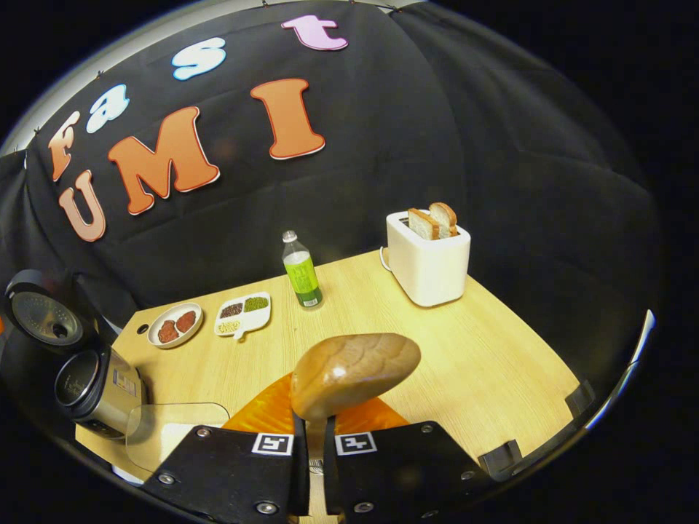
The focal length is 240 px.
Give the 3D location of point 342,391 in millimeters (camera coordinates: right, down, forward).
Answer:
(-1, 52, 71)

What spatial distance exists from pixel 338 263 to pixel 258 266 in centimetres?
27.4

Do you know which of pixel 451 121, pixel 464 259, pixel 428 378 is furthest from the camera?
pixel 451 121

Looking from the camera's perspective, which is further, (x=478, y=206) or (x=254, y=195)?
(x=478, y=206)

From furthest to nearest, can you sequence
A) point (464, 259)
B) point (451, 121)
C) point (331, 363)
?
point (451, 121) > point (464, 259) > point (331, 363)

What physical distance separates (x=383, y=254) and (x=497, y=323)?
0.43 m

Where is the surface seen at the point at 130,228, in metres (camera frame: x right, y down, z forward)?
(-0.763, -0.144, 0.548)

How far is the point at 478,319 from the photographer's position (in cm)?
40.5

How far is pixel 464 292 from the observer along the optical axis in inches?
19.09

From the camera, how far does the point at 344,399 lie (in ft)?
0.24

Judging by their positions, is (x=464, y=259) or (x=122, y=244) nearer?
(x=464, y=259)

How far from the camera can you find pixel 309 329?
48.1 cm

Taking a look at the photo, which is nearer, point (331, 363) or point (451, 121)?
point (331, 363)

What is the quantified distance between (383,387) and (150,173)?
33.04 inches

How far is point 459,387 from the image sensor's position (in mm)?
282

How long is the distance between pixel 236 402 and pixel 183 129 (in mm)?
819

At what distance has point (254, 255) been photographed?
72.9 cm

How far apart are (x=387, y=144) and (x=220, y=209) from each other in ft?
1.90

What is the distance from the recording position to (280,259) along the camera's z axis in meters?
0.76

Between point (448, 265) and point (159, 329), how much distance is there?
2.623ft

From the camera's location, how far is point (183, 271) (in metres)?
0.68

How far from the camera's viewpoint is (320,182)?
675mm

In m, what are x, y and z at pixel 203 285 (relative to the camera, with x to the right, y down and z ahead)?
(-0.528, 0.098, 0.731)
